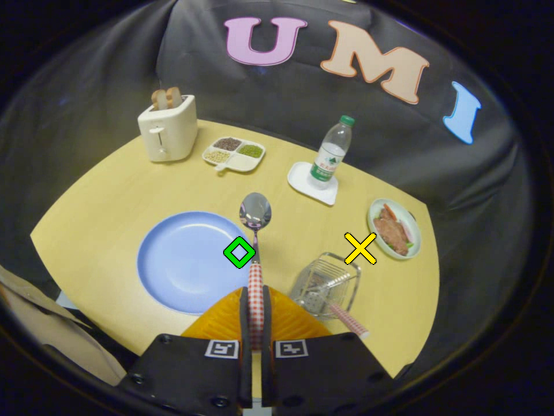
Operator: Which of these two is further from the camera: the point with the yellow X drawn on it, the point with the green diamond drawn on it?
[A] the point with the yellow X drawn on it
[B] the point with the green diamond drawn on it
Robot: A
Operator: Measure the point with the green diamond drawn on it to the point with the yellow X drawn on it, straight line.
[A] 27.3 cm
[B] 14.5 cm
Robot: A
